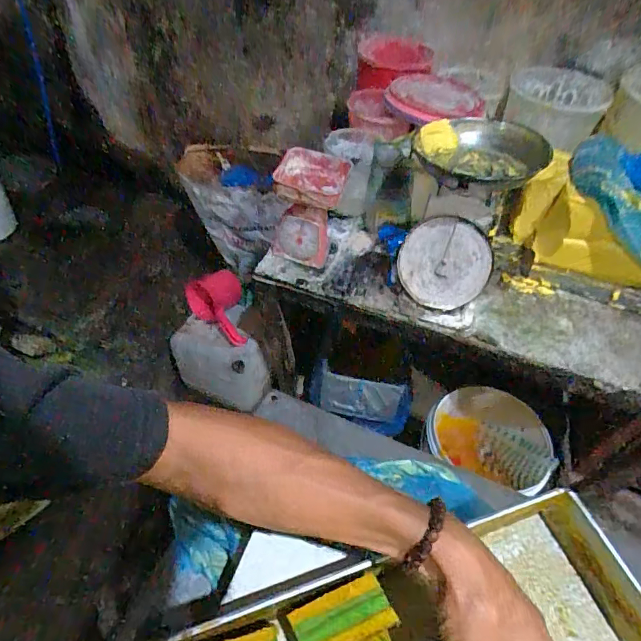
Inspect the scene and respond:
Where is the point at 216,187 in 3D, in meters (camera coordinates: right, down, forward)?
(-0.333, -0.427, 1.408)

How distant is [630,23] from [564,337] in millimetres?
729

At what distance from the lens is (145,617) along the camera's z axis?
461mm

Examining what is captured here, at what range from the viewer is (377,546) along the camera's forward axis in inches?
11.94

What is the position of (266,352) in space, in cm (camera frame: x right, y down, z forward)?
(-15.8, 9.5, 128.5)

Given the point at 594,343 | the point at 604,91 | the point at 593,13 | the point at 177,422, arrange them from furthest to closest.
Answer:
the point at 604,91 → the point at 593,13 → the point at 594,343 → the point at 177,422

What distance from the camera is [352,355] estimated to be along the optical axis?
3.753ft

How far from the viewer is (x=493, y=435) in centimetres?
122.3

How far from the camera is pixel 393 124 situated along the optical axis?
0.97m

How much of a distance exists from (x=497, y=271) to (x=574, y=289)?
158mm

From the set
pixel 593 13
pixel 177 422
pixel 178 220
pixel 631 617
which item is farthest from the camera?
pixel 178 220

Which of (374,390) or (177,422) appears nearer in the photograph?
(177,422)

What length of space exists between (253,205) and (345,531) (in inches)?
44.75

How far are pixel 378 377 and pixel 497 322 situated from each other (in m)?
0.39

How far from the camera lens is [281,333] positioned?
1.18 meters

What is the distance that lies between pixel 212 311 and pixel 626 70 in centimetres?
124.5

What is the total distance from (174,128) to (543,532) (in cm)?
152.3

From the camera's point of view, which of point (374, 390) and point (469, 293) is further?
point (374, 390)

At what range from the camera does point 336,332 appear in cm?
109.8

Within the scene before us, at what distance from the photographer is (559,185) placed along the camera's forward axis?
90.6 centimetres

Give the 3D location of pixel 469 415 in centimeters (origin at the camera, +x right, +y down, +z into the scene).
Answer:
(40.9, 26.2, 120.5)

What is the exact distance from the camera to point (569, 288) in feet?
3.05

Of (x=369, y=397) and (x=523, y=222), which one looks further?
(x=369, y=397)
